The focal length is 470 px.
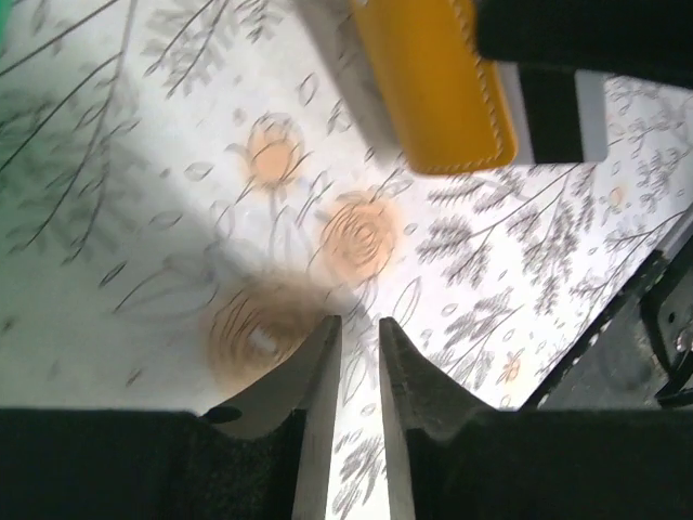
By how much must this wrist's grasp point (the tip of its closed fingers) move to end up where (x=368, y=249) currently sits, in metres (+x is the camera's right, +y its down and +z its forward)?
(0.003, -0.024, 0.006)

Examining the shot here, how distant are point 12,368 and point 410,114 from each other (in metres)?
0.116

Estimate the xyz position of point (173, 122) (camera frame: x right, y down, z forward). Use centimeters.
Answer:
(-4.4, -3.5, 12.2)

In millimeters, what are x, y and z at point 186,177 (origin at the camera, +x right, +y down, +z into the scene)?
(-42, -22, 125)

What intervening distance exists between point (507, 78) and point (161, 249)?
97mm

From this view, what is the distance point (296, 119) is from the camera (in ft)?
0.448

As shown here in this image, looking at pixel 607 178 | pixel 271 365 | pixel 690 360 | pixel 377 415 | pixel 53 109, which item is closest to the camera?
pixel 53 109

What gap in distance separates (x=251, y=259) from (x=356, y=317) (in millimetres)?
42

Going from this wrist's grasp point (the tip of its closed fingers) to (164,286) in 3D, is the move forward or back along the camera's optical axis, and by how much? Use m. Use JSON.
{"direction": "back", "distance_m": 0.022}

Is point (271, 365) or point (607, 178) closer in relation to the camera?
point (271, 365)

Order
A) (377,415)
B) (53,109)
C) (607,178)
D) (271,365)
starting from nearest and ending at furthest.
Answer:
1. (53,109)
2. (271,365)
3. (377,415)
4. (607,178)

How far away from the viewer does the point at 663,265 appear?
237 millimetres

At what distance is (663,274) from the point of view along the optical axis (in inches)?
9.34

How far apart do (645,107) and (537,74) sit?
0.152 m

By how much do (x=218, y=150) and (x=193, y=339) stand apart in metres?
0.053

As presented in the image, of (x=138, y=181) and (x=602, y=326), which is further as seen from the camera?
(x=602, y=326)

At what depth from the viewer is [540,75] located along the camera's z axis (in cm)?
10.4

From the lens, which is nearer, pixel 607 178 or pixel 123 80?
pixel 123 80

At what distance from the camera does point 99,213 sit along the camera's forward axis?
0.384ft

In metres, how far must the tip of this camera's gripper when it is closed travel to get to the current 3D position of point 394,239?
0.031

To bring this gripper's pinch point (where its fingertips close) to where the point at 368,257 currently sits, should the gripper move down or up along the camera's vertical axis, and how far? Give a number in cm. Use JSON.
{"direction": "up", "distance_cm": 2.1}

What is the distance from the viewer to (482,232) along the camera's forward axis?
177 millimetres

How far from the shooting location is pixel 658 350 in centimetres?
24.0

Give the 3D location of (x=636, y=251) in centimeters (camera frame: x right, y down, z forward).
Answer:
(14.6, -0.4, 22.7)

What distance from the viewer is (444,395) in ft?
0.269

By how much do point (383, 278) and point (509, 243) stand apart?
6.0cm

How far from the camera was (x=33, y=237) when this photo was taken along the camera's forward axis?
11.2 centimetres
